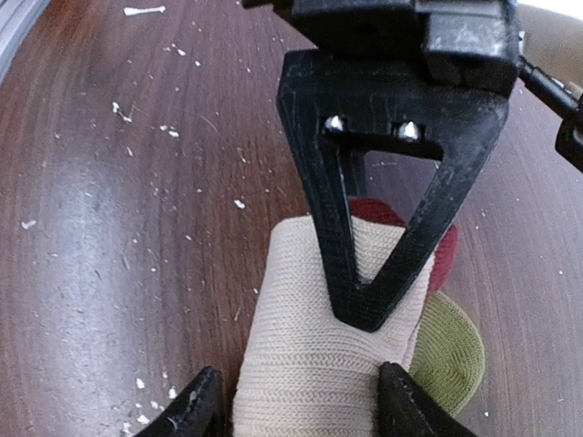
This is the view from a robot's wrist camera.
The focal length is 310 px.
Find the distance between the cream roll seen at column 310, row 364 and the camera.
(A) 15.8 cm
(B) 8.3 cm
(B) 8.3 cm
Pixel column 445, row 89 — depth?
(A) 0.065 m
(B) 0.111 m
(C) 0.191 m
(A) 0.065 m
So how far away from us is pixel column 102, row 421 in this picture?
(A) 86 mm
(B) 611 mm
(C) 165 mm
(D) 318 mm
(A) 86 mm
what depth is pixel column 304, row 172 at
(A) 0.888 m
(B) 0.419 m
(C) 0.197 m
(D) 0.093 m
(D) 0.093 m
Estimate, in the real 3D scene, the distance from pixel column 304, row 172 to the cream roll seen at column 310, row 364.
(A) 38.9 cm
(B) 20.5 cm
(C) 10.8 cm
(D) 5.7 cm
(D) 5.7 cm
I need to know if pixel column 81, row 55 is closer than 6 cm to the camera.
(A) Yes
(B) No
(B) No
